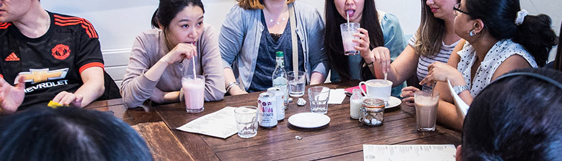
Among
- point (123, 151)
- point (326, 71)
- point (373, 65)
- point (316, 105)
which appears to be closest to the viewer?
point (123, 151)

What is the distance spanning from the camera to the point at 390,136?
2.03 m

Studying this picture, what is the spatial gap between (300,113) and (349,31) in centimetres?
63

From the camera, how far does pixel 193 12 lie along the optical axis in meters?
2.60

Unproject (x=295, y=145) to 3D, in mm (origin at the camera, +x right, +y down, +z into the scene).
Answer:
(50, 218, 1984)

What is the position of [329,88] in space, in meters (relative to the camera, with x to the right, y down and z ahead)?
(0.23, 0.04, 2.71)

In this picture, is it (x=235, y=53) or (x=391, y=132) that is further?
(x=235, y=53)

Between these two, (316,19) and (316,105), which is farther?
(316,19)

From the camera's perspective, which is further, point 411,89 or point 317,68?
point 317,68

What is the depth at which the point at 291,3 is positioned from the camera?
3354mm

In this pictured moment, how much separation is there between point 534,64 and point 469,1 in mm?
345

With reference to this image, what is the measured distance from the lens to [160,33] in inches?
108

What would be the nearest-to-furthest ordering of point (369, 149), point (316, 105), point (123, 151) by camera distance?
point (123, 151) < point (369, 149) < point (316, 105)

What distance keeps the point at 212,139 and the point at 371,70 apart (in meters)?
1.14

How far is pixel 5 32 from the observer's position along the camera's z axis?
113 inches

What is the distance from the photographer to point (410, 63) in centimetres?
297

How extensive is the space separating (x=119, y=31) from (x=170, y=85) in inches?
44.0

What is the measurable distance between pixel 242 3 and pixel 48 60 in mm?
1029

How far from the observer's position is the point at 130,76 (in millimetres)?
2651

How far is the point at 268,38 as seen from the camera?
11.0 feet

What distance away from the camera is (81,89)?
2.71m

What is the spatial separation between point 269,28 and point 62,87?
1.11 m

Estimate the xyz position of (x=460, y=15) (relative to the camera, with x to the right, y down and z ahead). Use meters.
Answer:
(0.68, -0.25, 2.20)
